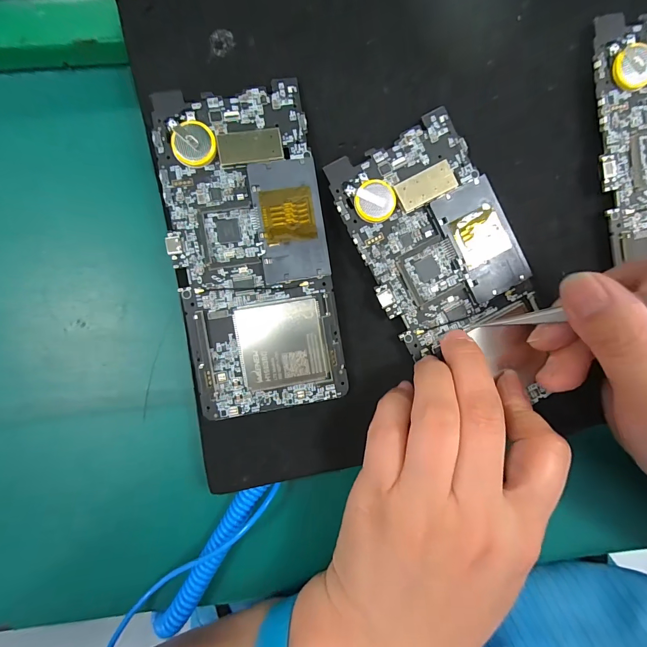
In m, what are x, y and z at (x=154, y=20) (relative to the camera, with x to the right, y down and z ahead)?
(-0.078, -0.139, 0.162)

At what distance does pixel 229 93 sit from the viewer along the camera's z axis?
167 mm

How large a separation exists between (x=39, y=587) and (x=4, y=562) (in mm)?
112

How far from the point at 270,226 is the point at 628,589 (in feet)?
0.841

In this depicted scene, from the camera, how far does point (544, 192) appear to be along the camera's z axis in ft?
0.614

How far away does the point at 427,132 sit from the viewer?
6.92 inches

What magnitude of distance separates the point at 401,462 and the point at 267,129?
0.533 feet

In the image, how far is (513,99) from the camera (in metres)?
0.181

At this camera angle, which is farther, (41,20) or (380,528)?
(41,20)

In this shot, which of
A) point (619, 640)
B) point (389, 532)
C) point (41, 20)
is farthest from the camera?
point (41, 20)

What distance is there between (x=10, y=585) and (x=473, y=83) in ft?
3.390

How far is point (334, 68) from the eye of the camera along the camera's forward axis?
0.172 m

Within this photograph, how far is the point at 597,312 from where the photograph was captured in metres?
0.136

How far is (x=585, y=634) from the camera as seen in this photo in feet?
0.549

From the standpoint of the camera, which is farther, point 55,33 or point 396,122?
point 55,33

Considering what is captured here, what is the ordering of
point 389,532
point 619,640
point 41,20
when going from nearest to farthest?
1. point 389,532
2. point 619,640
3. point 41,20

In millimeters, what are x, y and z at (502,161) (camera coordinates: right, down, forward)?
(94, -85, 185)

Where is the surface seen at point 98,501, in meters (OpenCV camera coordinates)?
(-0.479, 0.379, 0.749)

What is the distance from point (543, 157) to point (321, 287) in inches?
5.33

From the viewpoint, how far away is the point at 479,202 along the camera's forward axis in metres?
0.176

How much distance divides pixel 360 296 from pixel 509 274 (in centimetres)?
7.6

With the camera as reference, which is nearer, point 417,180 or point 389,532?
point 389,532

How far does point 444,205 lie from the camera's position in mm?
177
